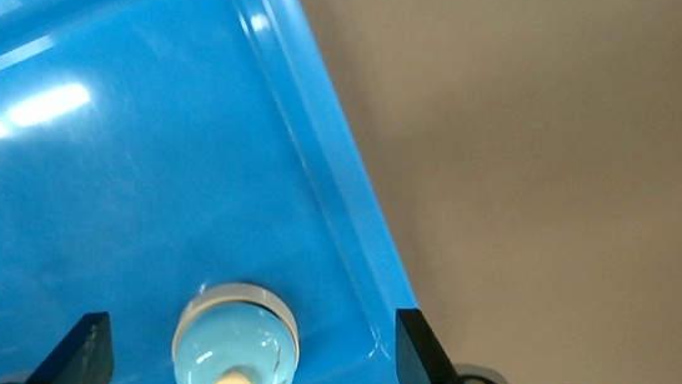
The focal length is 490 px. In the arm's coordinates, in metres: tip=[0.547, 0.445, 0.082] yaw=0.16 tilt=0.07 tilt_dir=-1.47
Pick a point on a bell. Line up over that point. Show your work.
Bell: pixel (252, 360)
Where the gripper would land: (262, 230)
Error right in the picture ~ -0.005 m
Error up in the picture ~ -0.053 m
Picture right, in the arm's axes = (cos(yaw), sin(yaw)) = (cos(0.16), sin(0.16)) = (0.987, 0.159)
Picture up, in the arm's axes = (-sin(yaw), cos(yaw)) = (-0.159, 0.987)
Move = error right * picture right + error up * picture up = -0.005 * (0.987, 0.159) + (-0.053) * (-0.159, 0.987) = (0.003, -0.053) m
Target = tip + move = (0.547, 0.445) + (0.003, -0.053) = (0.550, 0.392) m
Length of the move = sqrt(0.003**2 + (-0.053)**2) = 0.053 m
Lined up before the move (within 0.02 m)? 0.053 >= 0.02, so no
